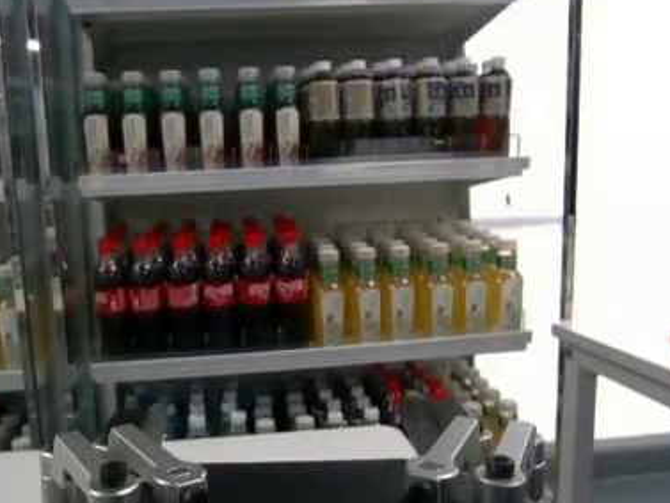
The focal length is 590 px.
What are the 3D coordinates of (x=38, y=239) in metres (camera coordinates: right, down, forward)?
(-0.502, -0.022, 0.951)

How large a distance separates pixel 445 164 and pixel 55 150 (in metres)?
0.72

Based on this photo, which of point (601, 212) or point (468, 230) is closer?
point (468, 230)

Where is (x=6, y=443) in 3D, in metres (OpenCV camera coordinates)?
(-0.658, 0.383, 1.095)

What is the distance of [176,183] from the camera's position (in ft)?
3.55

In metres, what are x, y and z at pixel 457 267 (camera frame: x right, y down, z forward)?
(0.241, 0.034, 1.212)

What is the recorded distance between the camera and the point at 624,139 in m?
1.75

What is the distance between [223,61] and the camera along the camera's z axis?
1385 mm

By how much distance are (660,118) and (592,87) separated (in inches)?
9.42

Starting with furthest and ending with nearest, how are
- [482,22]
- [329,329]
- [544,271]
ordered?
1. [544,271]
2. [482,22]
3. [329,329]

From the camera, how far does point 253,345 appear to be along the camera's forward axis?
1.15 meters

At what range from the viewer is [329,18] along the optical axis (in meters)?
1.23

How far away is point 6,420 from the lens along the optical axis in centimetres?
116.6

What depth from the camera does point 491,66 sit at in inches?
47.87

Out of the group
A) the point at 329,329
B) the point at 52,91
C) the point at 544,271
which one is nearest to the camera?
the point at 52,91

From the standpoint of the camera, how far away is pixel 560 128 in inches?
64.91

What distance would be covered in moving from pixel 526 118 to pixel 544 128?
0.06 meters

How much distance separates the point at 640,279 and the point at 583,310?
20.7 cm

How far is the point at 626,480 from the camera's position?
6.441 feet

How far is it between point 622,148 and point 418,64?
84.2cm

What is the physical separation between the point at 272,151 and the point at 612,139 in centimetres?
106.4

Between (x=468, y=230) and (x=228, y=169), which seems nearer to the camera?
(x=228, y=169)

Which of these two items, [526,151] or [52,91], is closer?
[52,91]
